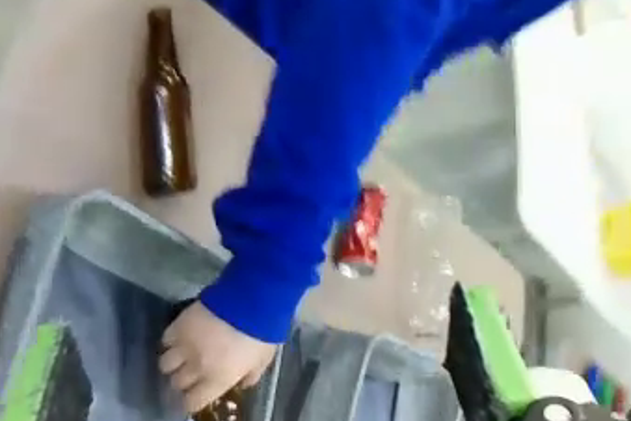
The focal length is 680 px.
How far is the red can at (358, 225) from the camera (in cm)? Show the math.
Actual size ≈ 12.8 cm
Edge pixels: (351, 277), (365, 184)
Size in pixels = √((365 − 351)² + (277 − 184)²) = 94 px
Distance from the camera = focal length × actual size ÷ size in pixels = 680 × 12.8 ÷ 94 = 92.6 cm
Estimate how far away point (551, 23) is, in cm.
205.2
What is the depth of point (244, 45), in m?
0.846
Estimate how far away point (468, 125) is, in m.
2.576
